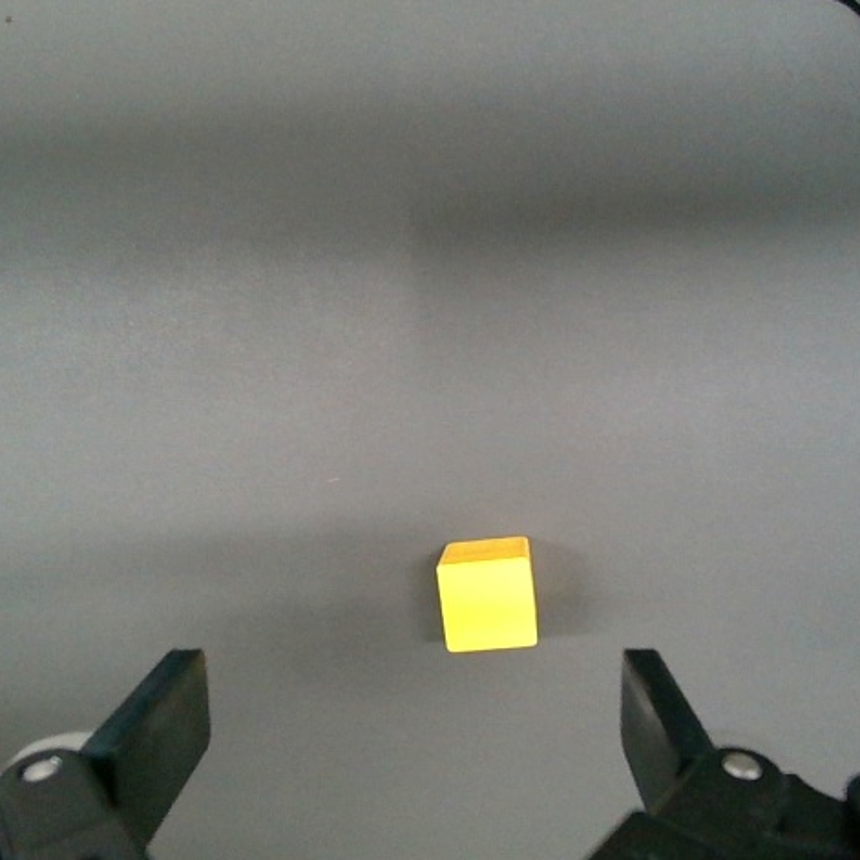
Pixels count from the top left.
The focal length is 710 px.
Input: How wide must the gripper open to fit around the block?
[a] 96 mm [b] 29 mm [c] 52 mm
Output: c
Input: Estimate how far from the lens the block is.
[a] 676 mm [b] 383 mm [c] 1195 mm [d] 217 mm
Output: b
